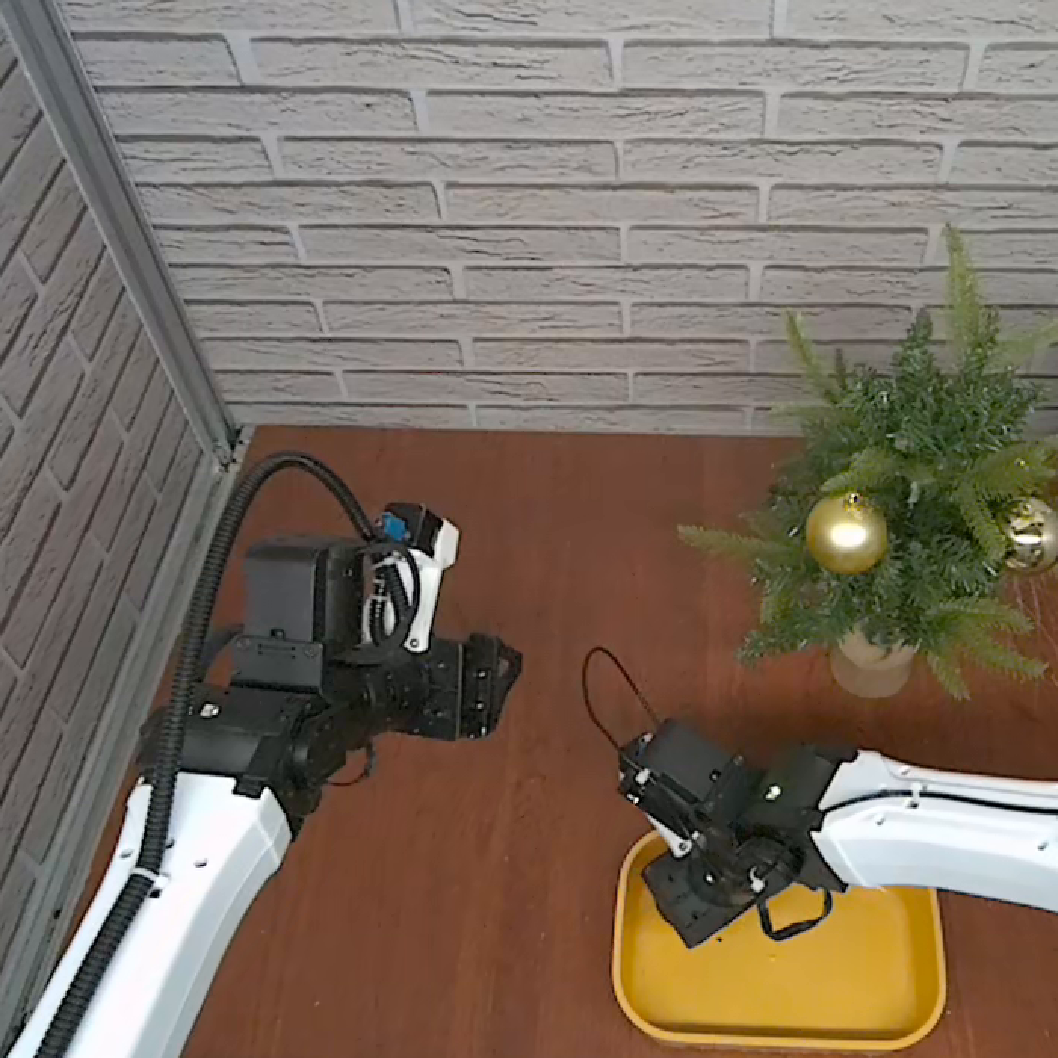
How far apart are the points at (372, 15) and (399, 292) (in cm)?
28.8
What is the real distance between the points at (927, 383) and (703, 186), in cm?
36.7
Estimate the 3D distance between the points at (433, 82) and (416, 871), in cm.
67.7
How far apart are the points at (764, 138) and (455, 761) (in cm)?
62.9
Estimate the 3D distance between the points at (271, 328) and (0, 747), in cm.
49.4
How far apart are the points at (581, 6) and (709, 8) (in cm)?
10.6
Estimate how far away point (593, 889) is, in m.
0.914
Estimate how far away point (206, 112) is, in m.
0.974
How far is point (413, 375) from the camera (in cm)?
121.0
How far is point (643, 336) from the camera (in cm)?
116.8
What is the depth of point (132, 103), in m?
0.970
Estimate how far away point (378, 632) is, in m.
0.675
